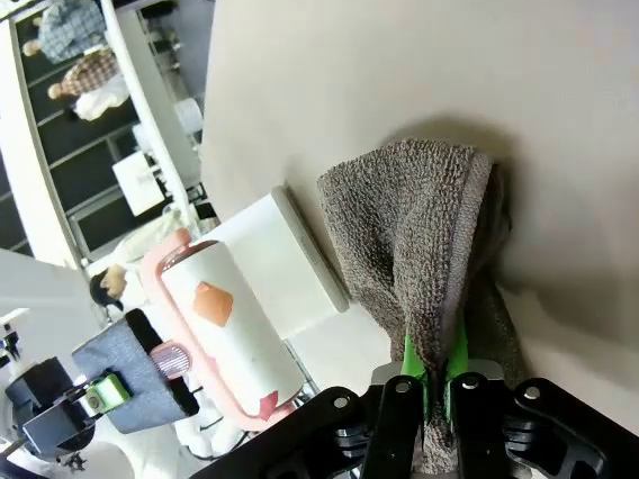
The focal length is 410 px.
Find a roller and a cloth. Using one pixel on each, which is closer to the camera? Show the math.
Roller: at (218, 315), depth ≈ 21.6 cm
Cloth: at (416, 231), depth ≈ 11.8 cm
Compare the depths: 11.8 < 21.6
Closer to the camera: cloth
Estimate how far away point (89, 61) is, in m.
3.863
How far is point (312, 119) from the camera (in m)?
0.209
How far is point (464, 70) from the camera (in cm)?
11.0
